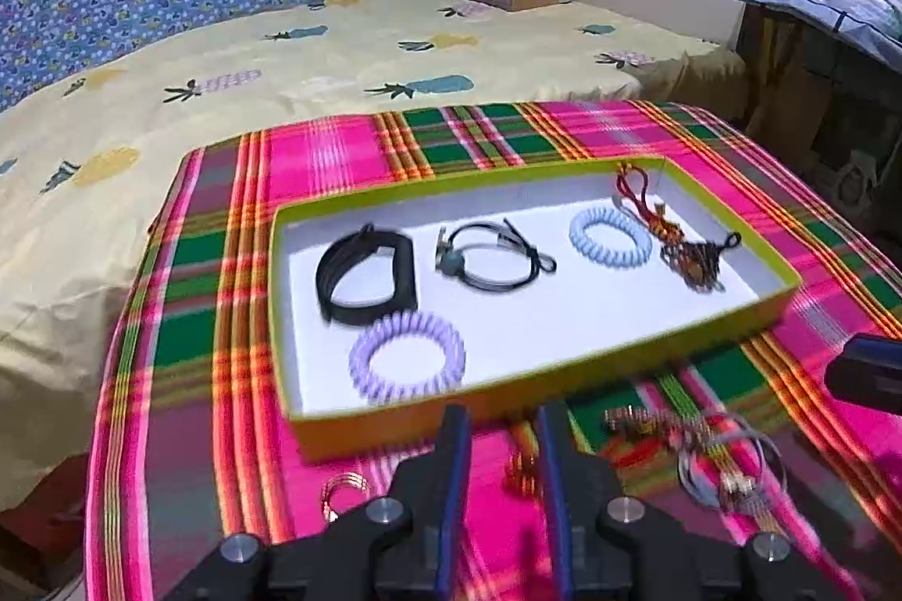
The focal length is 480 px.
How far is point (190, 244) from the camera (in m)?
0.270
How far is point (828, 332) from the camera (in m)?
0.265
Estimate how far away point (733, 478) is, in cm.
18.0
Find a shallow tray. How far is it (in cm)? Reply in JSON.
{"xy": [712, 337], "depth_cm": 23.3}
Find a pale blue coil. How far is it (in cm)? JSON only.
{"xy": [611, 238], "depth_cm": 30.7}
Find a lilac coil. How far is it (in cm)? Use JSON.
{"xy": [408, 357], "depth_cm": 22.1}
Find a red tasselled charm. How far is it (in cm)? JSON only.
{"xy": [662, 225], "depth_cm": 31.0}
